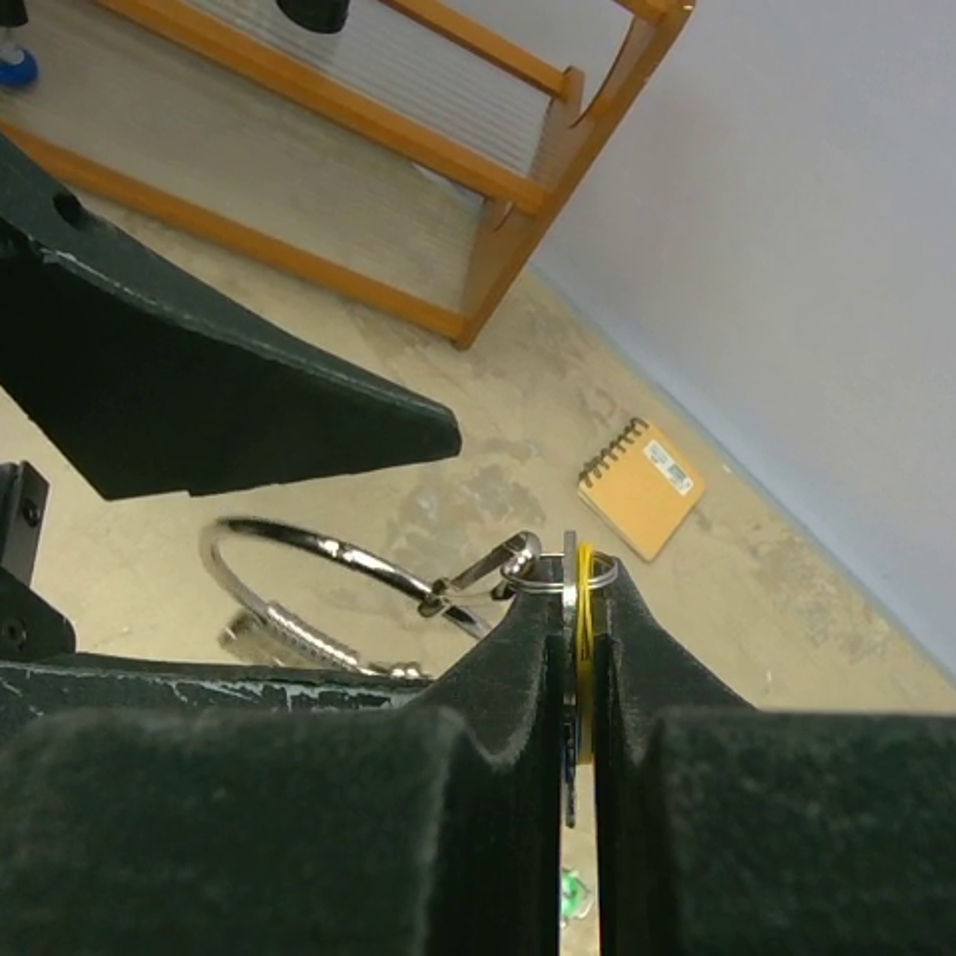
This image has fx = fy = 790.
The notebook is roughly eight centimetres across.
